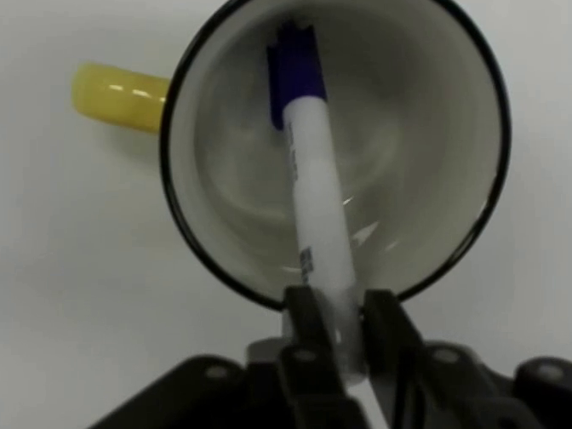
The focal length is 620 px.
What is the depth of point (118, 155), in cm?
25.1
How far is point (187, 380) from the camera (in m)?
0.118
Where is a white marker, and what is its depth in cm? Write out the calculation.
Position in the image: (321, 186)
Endpoints: (293, 204), (342, 196)
Size in the image = √((342 − 293)² + (204 − 196)²) = 50 px
Physical size ≈ 1.5 cm
Depth = focal length × physical size / size in the image = 620 × 1.5 / 50 = 18.6 cm
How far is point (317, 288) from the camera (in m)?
0.179
